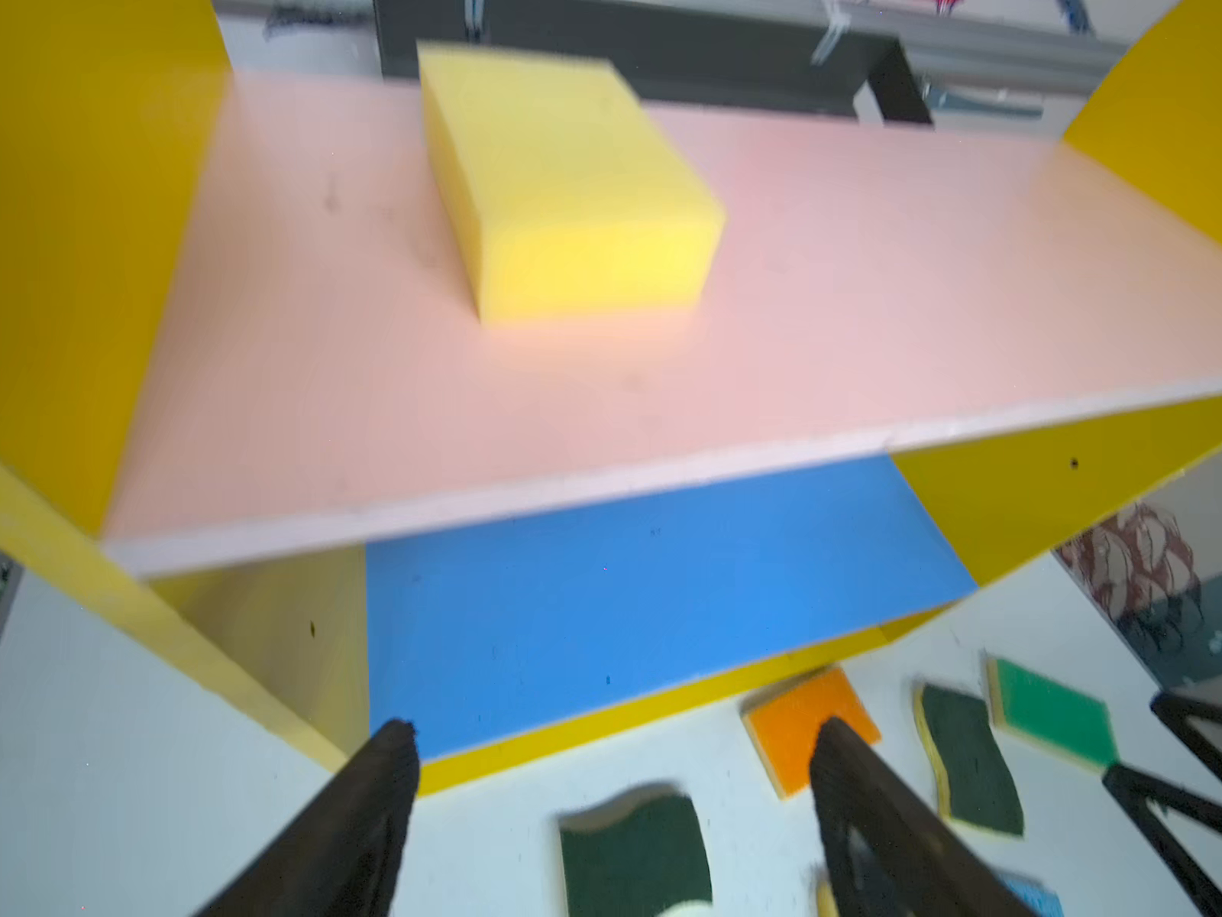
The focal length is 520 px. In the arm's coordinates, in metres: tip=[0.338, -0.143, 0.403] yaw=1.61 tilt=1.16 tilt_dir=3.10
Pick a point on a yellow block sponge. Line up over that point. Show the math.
Yellow block sponge: pixel (585, 218)
Where the gripper would land: (518, 856)
Error right in the picture: about -0.013 m, after correcting for the viewing angle (in raw pixels, the point is right of the landing spot)
Error up in the picture: about 0.106 m
Picture right, in the arm's axes = (cos(yaw), sin(yaw)) = (cos(1.61), sin(1.61)) = (-0.039, 0.999)
Picture up, in the arm's axes = (-sin(yaw), cos(yaw)) = (-0.999, -0.039)
Move = error right * picture right + error up * picture up = -0.013 * (-0.039, 0.999) + 0.106 * (-0.999, -0.039) = (-0.105, -0.017) m
New position = tip + move = (0.338, -0.143) + (-0.105, -0.017) = (0.233, -0.160) m
Length of the move = sqrt((-0.105)^2 + (-0.017)^2) = 0.106 m
Lined up already (within 0.02 m)? 0.106 >= 0.02, so no
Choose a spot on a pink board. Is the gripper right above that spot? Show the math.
Pink board: pixel (952, 288)
Where the gripper would land: (518, 856)
Error right in the picture: about 0.138 m
Error up in the picture: about 0.155 m
Picture right, in the arm's axes = (cos(yaw), sin(yaw)) = (cos(1.61), sin(1.61)) = (-0.039, 0.999)
Picture up, in the arm's axes = (-sin(yaw), cos(yaw)) = (-0.999, -0.039)
Move = error right * picture right + error up * picture up = 0.138 * (-0.039, 0.999) + 0.155 * (-0.999, -0.039) = (-0.160, 0.132) m
New position = tip + move = (0.338, -0.143) + (-0.160, 0.132) = (0.178, -0.011) m
Length of the move = sqrt((-0.160)^2 + 0.132^2) = 0.207 m
Lined up (within 0.02 m)? 0.207 >= 0.02, so no
